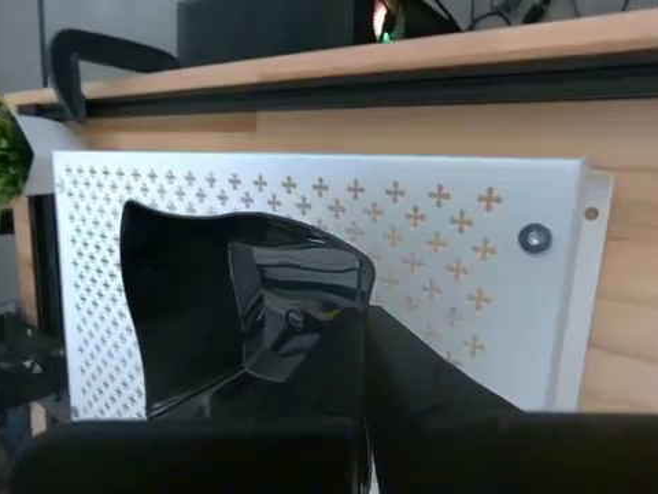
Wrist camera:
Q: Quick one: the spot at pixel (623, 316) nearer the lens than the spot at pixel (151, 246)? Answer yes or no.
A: No.
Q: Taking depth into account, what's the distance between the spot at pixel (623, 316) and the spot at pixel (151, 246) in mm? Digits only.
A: 234
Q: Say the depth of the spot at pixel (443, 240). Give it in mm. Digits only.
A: 147
